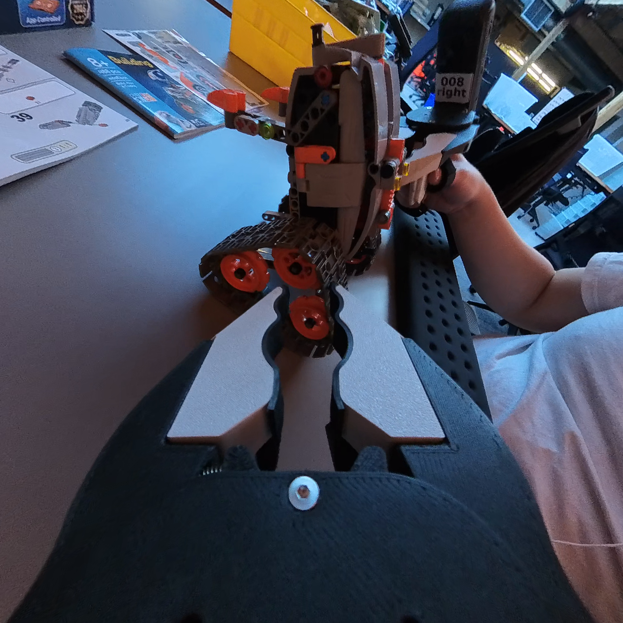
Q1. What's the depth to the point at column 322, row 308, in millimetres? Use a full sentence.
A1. Judging by eye, the point at column 322, row 308 is 174 millimeters from the camera.

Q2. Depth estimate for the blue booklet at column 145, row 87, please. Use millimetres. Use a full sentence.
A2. The blue booklet at column 145, row 87 sits 282 millimeters from the camera.

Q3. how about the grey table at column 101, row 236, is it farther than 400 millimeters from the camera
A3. No

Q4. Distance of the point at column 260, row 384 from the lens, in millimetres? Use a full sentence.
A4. The z-distance from the camera to the point at column 260, row 384 is 78 millimeters.

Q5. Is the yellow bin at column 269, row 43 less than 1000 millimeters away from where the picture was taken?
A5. Yes

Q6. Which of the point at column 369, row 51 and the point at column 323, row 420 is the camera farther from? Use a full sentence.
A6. Of the pair the point at column 369, row 51 and the point at column 323, row 420, the one farther out is the point at column 323, row 420.

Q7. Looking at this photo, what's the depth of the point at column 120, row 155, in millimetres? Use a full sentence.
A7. The distance between the lens and the point at column 120, row 155 is 225 millimeters.

